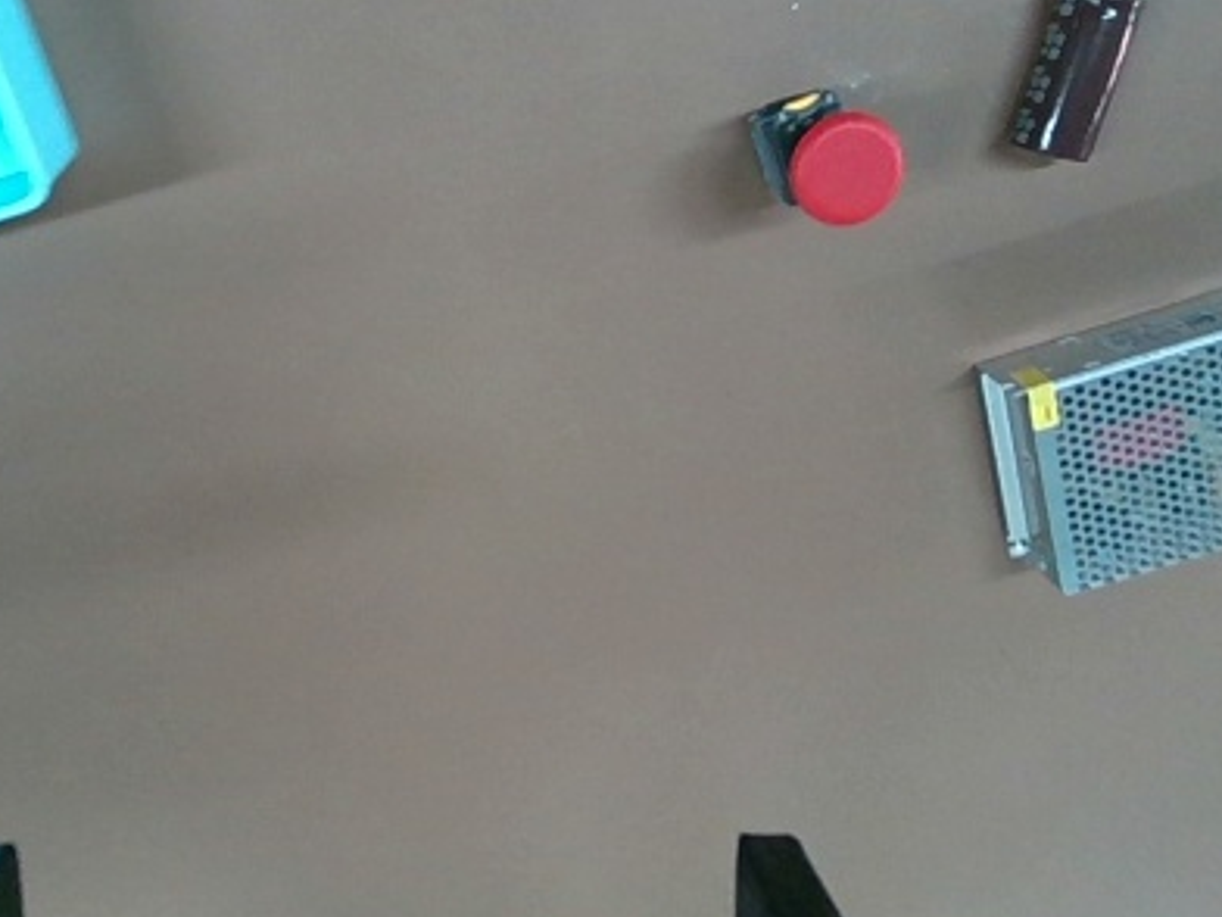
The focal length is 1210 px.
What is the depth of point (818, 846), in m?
0.601
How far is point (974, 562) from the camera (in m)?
0.549
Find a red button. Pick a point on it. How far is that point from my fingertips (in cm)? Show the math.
Where the fingertips would meet: pixel (385, 866), depth ≈ 16.4 cm
Red button: pixel (849, 154), depth ≈ 41.0 cm
Ahead = object depth - fingertip depth = 41.0 - 16.4 = 24.6 cm
Right of the fingertips ≈ 14.2 cm
Down from the fingertips ≈ -14.9 cm
Distance = √(ahead² + right² + down²) = √(24.6² + 14.2² + (-14.9)²) = 32.1 cm
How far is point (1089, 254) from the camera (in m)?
0.502
